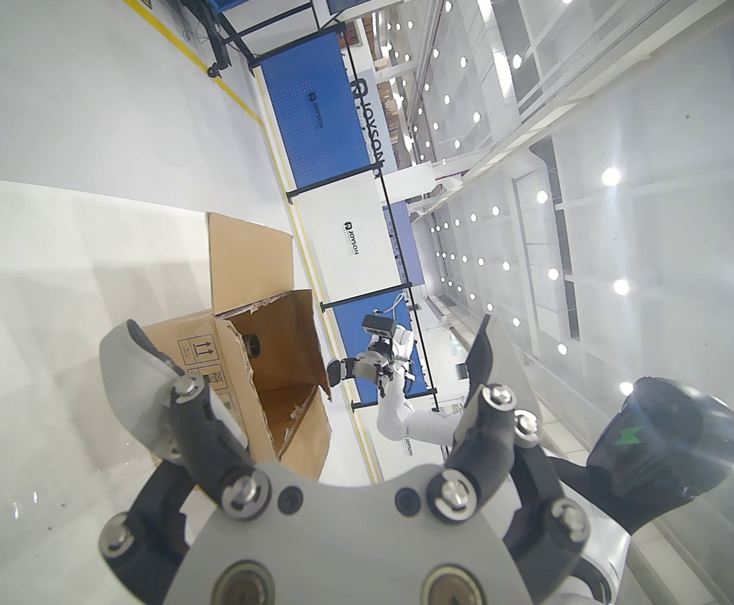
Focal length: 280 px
Prompt: How far is pixel (x=140, y=517) from where the picture was taken?
Response: The distance between the lens and pixel (x=140, y=517) is 69 mm.

Prompt: Kindly provide the distance between the box seen at (x=276, y=354) and pixel (x=117, y=177).
Response: In the real scene, the box seen at (x=276, y=354) and pixel (x=117, y=177) are separated by 1118 mm, point to point.

Prompt: By what amount is pixel (x=117, y=177) deeper than the box seen at (x=276, y=354)?
Response: With the box seen at (x=276, y=354) set to zero depth, pixel (x=117, y=177) sits at 444 mm.

Prompt: What distance separates pixel (x=362, y=58) from the camera?
Response: In this image, the depth of pixel (x=362, y=58) is roughly 3802 mm.

Prompt: Is pixel (x=408, y=338) less than 400 mm from the camera? Return a boolean.
Response: False

Prompt: pixel (x=75, y=538) vs pixel (x=377, y=257), which is further away
Response: In terms of distance to the camera, between pixel (x=75, y=538) and pixel (x=377, y=257) the larger belongs to pixel (x=377, y=257).

Prompt: So how far away from us is pixel (x=278, y=87) in this picture?
Response: Relative to the camera, pixel (x=278, y=87) sits at a depth of 2932 mm.

